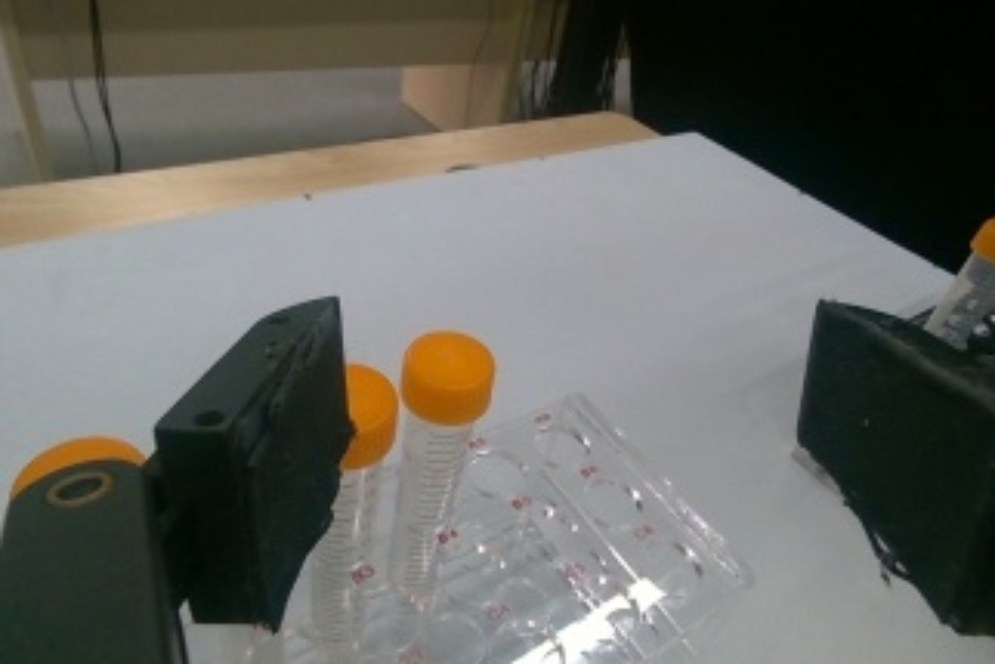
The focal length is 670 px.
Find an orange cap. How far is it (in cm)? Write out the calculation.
Location: (449, 359)
Edge pixels: (448, 332), (448, 424)
Size in the image = 424 - 332 = 92 px
Real size ~ 2.2 cm
Depth = focal length * real size / size in the image = 670 * 2.2 / 92 = 16.0 cm
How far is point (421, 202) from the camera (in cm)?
45.5
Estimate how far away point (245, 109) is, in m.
2.132
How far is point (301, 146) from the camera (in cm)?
199.4
